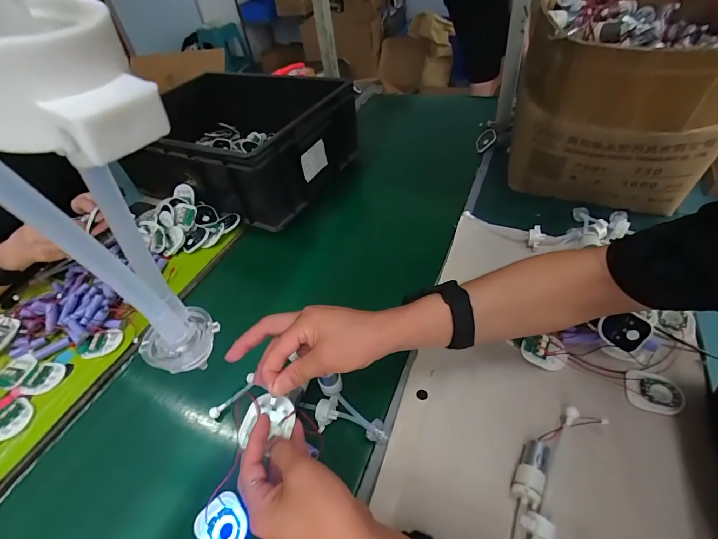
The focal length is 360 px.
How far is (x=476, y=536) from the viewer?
36.2 centimetres

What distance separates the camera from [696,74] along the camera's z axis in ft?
1.385

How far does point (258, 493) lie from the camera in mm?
299

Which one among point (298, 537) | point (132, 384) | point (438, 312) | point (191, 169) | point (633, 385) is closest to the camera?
point (298, 537)

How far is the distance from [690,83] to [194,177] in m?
0.819

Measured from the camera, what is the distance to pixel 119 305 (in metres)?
0.609

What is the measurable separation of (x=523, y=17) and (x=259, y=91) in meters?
0.616

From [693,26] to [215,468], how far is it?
1009 millimetres

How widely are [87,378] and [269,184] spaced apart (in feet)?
1.406

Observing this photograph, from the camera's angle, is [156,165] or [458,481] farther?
[156,165]

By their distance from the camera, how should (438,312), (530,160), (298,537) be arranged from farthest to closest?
(530,160), (438,312), (298,537)

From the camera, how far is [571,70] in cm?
47.5

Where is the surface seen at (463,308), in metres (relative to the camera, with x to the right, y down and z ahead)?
(0.108, 0.041, 0.373)

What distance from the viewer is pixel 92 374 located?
0.540 meters

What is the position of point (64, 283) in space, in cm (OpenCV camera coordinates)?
(-56.6, 2.6, 69.3)

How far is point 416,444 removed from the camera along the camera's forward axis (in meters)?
0.423

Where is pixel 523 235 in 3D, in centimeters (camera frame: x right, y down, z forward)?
(28.7, -6.0, 63.0)

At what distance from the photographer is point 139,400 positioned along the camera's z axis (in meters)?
0.545

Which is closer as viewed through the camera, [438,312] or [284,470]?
[284,470]

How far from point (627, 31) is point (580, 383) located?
0.491 metres

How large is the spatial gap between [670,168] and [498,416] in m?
0.461

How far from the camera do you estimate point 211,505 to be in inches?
15.71
